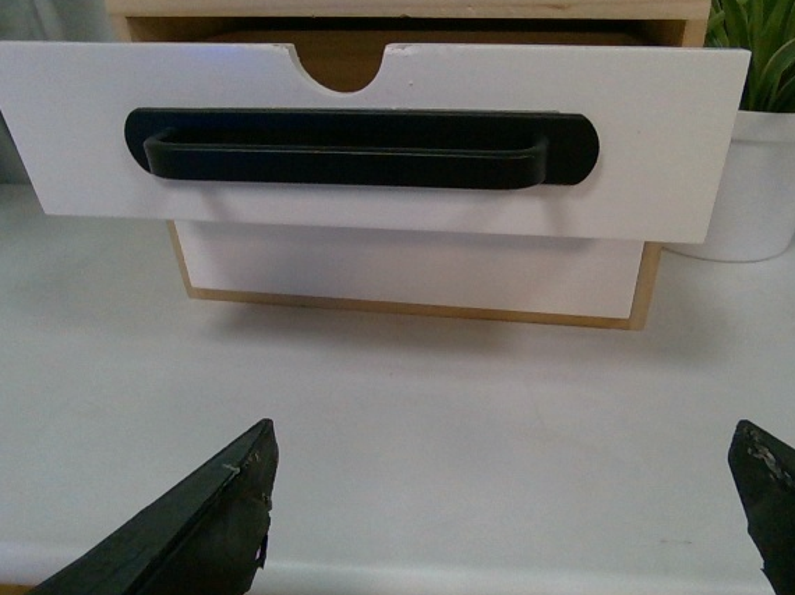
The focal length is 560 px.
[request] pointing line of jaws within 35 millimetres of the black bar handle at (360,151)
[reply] No
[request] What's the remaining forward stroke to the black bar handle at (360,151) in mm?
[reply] 148
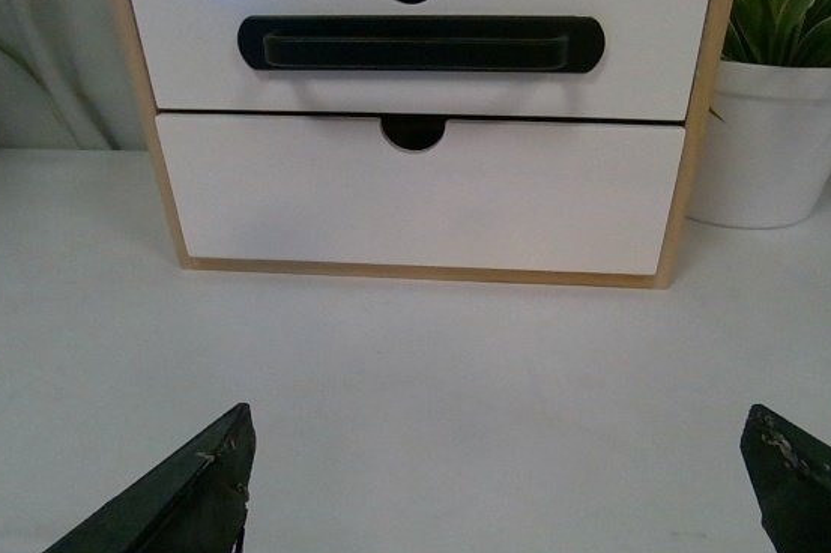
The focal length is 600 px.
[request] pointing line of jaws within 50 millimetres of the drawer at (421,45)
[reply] Yes
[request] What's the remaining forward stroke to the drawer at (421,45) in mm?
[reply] 261
